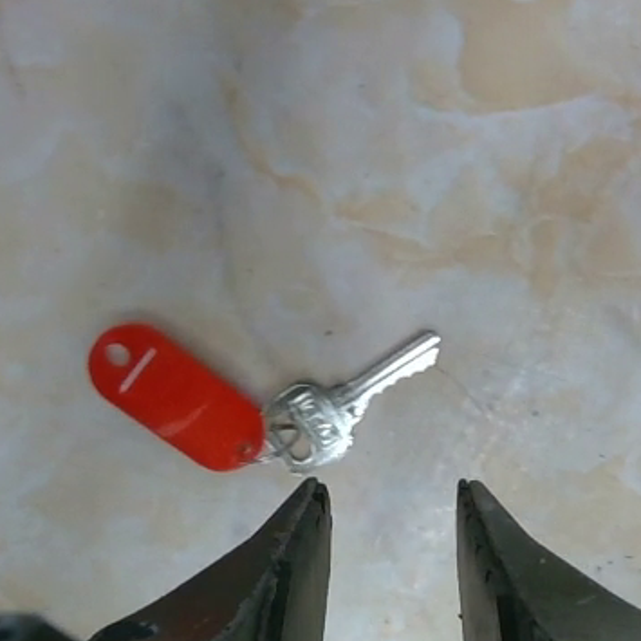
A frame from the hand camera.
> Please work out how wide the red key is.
Around 0.8 in across.
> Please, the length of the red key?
close to 1.9 in
